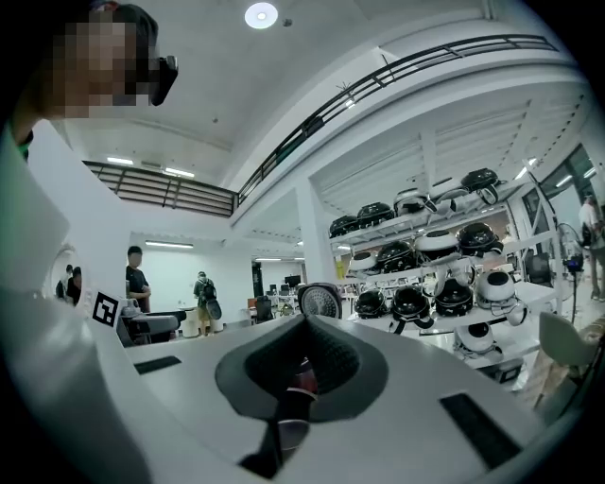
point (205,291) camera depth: 275.7 cm
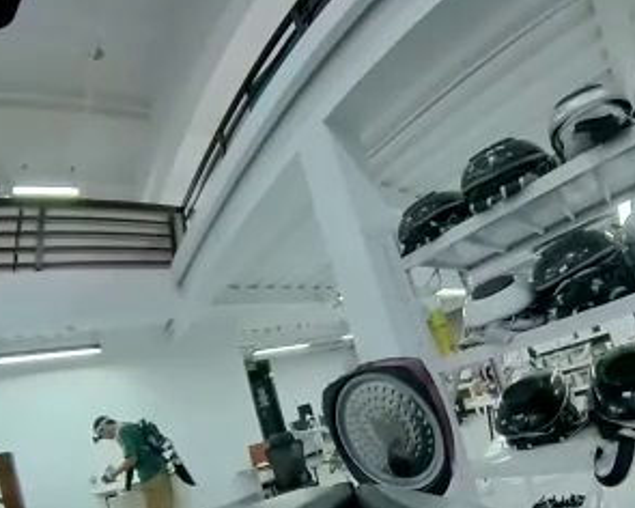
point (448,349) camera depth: 110.9 cm
